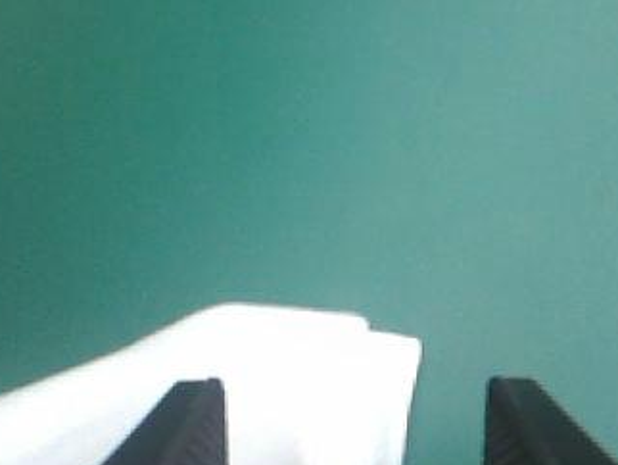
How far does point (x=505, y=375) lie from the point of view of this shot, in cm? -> Point (x=505, y=375) sits about 21.1 cm away.
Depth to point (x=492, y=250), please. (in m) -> 0.219 m from the camera.
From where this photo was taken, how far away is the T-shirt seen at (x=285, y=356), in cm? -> Roughly 21.4 cm from the viewpoint.
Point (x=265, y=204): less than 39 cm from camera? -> yep
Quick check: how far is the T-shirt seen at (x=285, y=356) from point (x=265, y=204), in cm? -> About 3.7 cm apart.
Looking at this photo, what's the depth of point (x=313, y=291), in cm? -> That's 22.0 cm.
